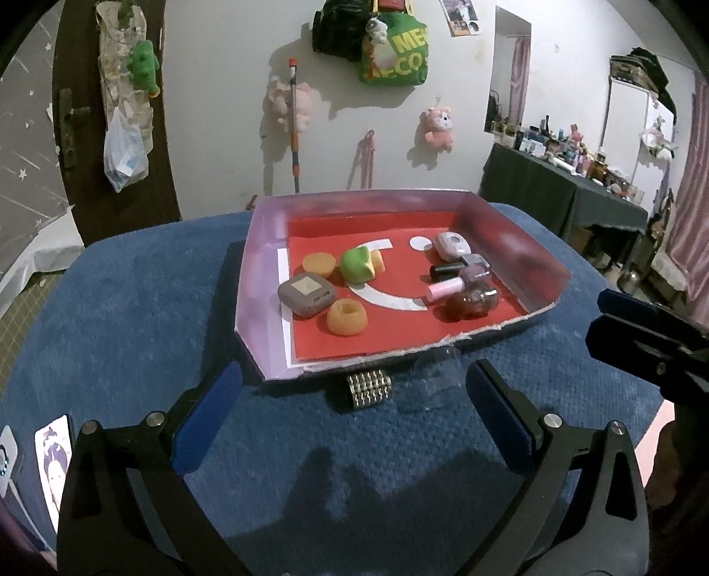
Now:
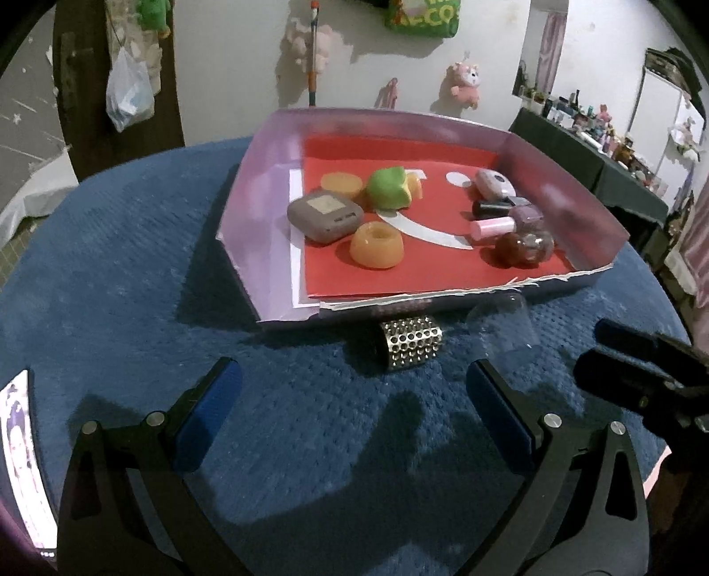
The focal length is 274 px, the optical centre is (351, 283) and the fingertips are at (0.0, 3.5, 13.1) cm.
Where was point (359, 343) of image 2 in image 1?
[335, 390]
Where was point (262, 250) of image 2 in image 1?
[261, 324]
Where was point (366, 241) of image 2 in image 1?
[337, 315]
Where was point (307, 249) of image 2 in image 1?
[294, 322]
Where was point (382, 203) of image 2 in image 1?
[352, 279]
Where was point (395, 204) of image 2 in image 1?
[361, 279]
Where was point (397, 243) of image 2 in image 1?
[361, 315]
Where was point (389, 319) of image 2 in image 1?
[353, 373]
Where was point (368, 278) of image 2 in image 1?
[341, 343]
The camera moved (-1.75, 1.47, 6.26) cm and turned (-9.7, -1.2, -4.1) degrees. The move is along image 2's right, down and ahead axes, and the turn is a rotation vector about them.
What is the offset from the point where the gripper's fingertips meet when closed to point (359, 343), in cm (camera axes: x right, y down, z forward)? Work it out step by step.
Same point in image 1: (335, 390)
Lens distortion: too large to triangulate
Estimated depth ≈ 14.9 cm
Right of the camera = (x - centre x) × depth / focal length = (359 - 351) × 14.9 / 274 = 0.4 cm
Down from the camera = (y - centre y) × depth / focal length = (343 - 283) × 14.9 / 274 = 3.3 cm
From the fingertips = (right, down, depth) - fingertips = (0.4, 3.3, 14.9) - (0.0, 3.5, 13.1) = (0.4, -0.2, 1.8) cm
Would the fingertips close on that exact spot? no
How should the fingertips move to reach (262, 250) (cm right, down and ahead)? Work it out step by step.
Same point in image 1: (261, 324)
Lens distortion: too large to triangulate
Estimated depth ≈ 16.7 cm
Right of the camera ≈ -5.7 cm
Down from the camera ≈ -2.1 cm
From the fingertips = (right, down, depth) - fingertips = (-5.7, -2.1, 16.7) - (0.0, 3.5, 13.1) = (-5.7, -5.6, 3.6) cm
Would the fingertips close on that exact spot? no
